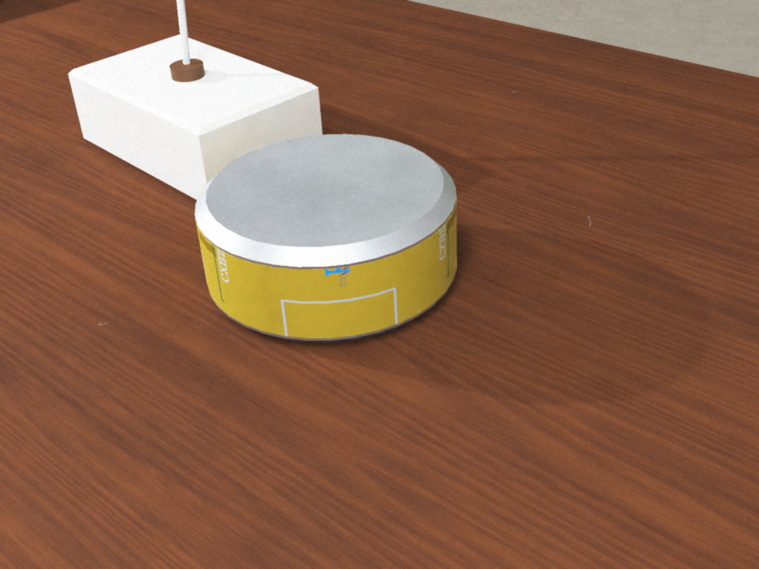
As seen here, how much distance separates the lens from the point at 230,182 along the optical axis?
0.314 metres

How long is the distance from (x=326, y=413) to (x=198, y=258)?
3.91 inches

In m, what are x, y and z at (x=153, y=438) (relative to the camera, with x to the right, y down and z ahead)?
(-0.063, 0.043, 0.265)

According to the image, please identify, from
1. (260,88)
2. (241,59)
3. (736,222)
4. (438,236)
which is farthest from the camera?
(241,59)

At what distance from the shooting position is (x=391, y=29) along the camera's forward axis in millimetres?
534

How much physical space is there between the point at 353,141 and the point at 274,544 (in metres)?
0.155

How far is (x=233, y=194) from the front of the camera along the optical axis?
12.07 inches

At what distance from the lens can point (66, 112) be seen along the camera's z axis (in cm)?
45.9

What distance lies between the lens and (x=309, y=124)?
389 millimetres

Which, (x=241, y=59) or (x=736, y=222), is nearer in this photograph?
(x=736, y=222)

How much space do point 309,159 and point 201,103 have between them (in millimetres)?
72

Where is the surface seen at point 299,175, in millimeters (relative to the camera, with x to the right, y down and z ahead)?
(-27, -36, 316)

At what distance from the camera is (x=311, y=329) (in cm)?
28.9

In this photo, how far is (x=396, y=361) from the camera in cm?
28.8

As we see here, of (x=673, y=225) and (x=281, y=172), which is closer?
(x=281, y=172)

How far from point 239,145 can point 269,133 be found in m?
0.015

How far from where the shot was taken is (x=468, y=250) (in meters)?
0.338

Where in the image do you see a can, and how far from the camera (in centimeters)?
(328,237), 28.2 centimeters
